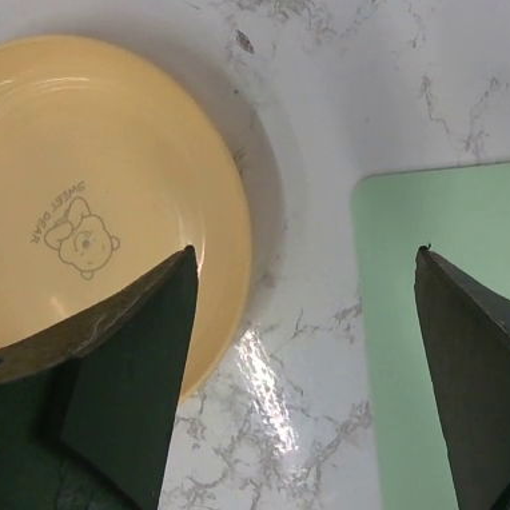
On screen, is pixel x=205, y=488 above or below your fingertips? below
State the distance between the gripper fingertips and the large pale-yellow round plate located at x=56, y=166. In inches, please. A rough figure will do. 7 inches
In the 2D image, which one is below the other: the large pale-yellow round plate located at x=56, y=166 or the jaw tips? the jaw tips
